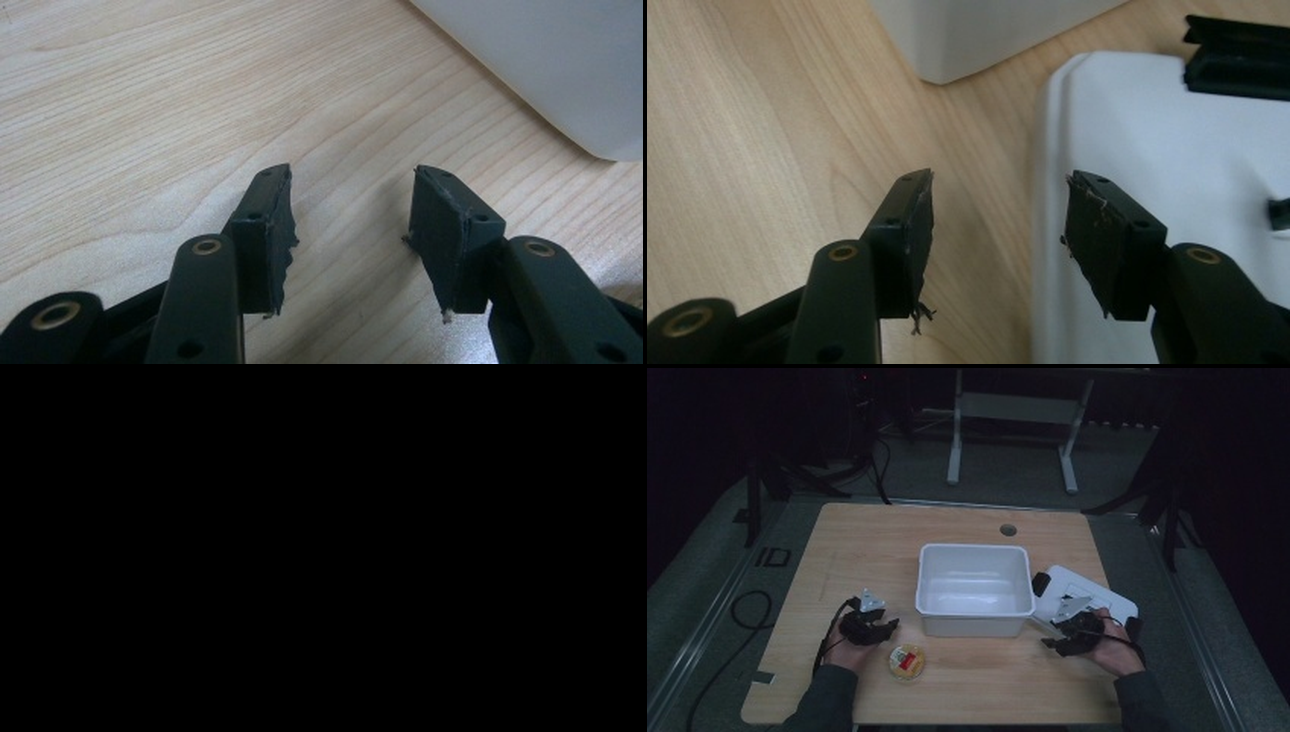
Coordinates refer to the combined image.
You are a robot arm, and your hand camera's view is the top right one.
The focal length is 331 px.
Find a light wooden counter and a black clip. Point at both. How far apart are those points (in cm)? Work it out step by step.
Light wooden counter: at (761, 114), depth ~ 14.3 cm
Black clip: at (1239, 58), depth ~ 13.1 cm
Offset across the image ~ 20.0 cm
Depth offset = 14.3 - 13.1 = 1.2 cm
Straight-line distance = sqrt(offset across the image**2 + depth offset**2) = sqrt(20.0**2 + 1.2**2) = 20.0 cm
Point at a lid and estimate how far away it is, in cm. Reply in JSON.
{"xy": [1178, 152], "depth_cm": 13.1}
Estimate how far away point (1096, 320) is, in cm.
11.5
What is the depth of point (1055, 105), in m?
0.140
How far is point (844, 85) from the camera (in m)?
0.150
